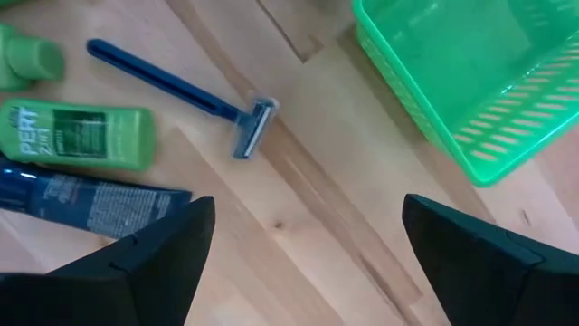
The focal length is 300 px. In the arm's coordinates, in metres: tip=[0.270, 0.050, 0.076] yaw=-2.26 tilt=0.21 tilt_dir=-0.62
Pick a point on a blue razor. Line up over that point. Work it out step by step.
Blue razor: pixel (251, 121)
Going straight down, the gripper lands at: (306, 170)
Error right in the image: about -0.035 m
Error up in the image: about 0.032 m
Image right, in the arm's axes = (cos(yaw), sin(yaw)) = (cos(-2.26), sin(-2.26)) = (-0.636, -0.772)
Image up, in the arm's axes = (-sin(yaw), cos(yaw)) = (0.772, -0.636)
Move = error right * image right + error up * image up = -0.035 * (-0.636, -0.772) + 0.032 * (0.772, -0.636) = (0.047, 0.007) m
New position = tip + move = (0.270, 0.050) + (0.047, 0.007) = (0.317, 0.057) m
Length of the move = sqrt(0.047^2 + 0.007^2) = 0.048 m
Lined up already (within 0.02 m)? 0.048 >= 0.02, so no
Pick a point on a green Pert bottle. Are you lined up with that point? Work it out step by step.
Green Pert bottle: pixel (67, 134)
Going straight down, the gripper lands at: (306, 170)
Error right in the image: about -0.135 m
Error up in the image: about 0.026 m
Image right, in the arm's axes = (cos(yaw), sin(yaw)) = (cos(-2.26), sin(-2.26)) = (-0.636, -0.772)
Image up, in the arm's axes = (-sin(yaw), cos(yaw)) = (0.772, -0.636)
Move = error right * image right + error up * image up = -0.135 * (-0.636, -0.772) + 0.026 * (0.772, -0.636) = (0.106, 0.088) m
New position = tip + move = (0.270, 0.050) + (0.106, 0.088) = (0.376, 0.138) m
Length of the move = sqrt(0.106^2 + 0.088^2) = 0.138 m
Lined up (within 0.02 m)? 0.138 >= 0.02, so no
